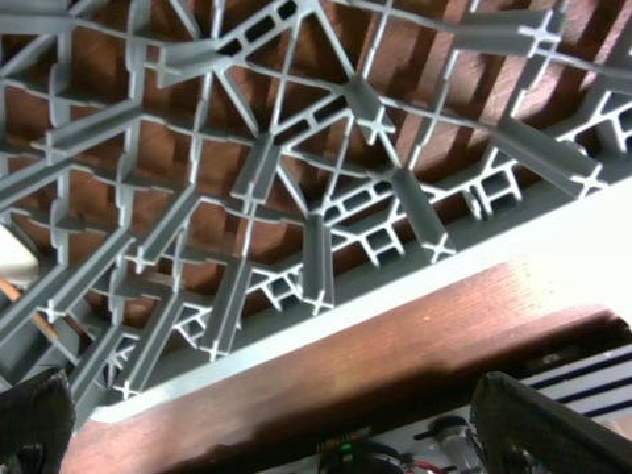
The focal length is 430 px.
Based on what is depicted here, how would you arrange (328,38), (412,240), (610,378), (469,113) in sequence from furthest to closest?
(610,378) → (412,240) → (469,113) → (328,38)

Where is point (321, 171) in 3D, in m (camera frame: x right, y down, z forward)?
(0.003, -0.036, 0.240)

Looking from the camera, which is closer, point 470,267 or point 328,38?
point 328,38

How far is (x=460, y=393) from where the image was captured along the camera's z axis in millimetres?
311

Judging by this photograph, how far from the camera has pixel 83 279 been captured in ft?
0.655

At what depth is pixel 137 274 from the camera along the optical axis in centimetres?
27.4

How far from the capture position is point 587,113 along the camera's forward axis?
8.67 inches

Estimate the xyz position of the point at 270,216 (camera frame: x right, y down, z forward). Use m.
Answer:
(-0.026, -0.011, 0.237)

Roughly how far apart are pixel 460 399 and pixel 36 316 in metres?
0.295

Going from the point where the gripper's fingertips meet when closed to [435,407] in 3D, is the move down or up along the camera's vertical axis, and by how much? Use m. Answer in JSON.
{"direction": "down", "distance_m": 0.085}

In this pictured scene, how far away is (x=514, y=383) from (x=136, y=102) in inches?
8.21

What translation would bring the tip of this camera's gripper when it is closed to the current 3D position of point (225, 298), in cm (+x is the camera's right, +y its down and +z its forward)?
(-3.7, -0.3, 12.4)

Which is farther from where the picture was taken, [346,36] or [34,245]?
[34,245]

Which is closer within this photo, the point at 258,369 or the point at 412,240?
the point at 412,240

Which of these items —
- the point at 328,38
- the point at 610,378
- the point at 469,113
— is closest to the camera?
the point at 328,38

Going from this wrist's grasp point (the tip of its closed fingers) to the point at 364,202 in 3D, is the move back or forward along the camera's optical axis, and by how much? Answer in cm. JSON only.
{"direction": "forward", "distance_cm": 14.3}

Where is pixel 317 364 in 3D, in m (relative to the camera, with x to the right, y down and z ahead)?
(0.001, 0.093, 0.314)

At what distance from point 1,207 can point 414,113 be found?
206 millimetres

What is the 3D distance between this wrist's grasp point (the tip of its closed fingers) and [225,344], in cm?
10.4

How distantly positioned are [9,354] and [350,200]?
9.50 inches

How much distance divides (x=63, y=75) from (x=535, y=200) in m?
0.254

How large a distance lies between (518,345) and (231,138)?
0.237 metres

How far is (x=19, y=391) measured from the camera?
73 millimetres

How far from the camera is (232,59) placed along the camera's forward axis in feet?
0.666

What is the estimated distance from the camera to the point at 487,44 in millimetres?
167

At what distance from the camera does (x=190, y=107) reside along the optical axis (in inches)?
9.04

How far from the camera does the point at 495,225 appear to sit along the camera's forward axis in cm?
23.8
